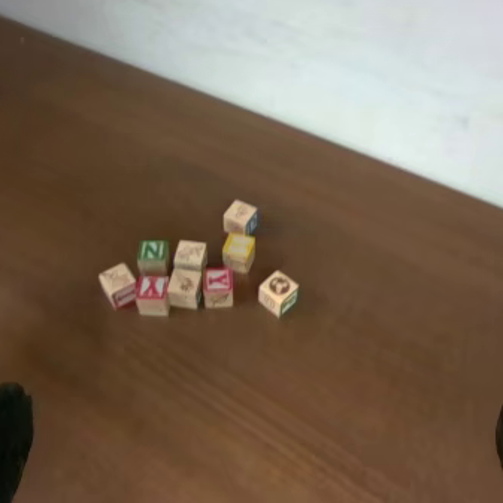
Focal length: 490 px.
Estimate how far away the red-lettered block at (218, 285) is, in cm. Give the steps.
True size ≈ 4.0 cm
Edge pixels: (218, 269), (218, 306)
Size in the image = 306 − 269 = 37 px
Distance from the camera = focal length × true size / size in the image = 490 × 4.0 / 37 = 53.0 cm
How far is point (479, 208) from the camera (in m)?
0.648
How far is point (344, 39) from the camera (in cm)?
61.6
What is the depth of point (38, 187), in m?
0.640
